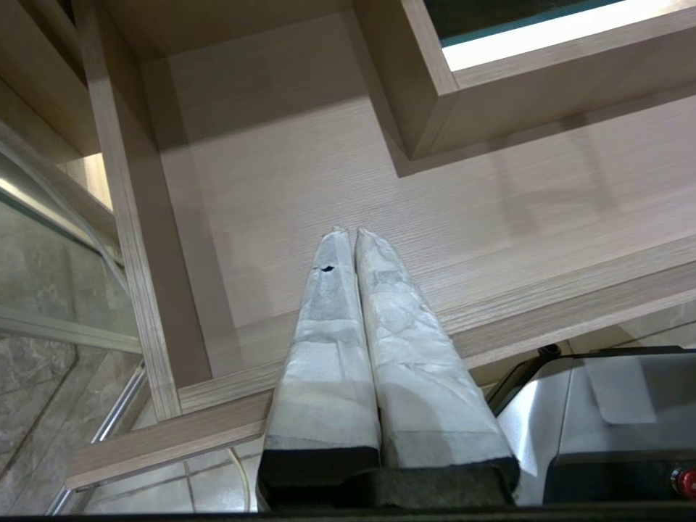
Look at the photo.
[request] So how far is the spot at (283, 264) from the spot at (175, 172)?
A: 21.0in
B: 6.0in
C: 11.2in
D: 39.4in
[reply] B
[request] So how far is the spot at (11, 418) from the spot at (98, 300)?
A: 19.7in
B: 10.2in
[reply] B
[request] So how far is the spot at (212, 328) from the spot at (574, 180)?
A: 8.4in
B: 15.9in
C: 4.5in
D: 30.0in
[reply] B
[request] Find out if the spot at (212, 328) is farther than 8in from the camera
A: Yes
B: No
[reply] A
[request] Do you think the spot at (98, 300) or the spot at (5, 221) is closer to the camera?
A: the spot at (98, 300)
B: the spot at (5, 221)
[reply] B
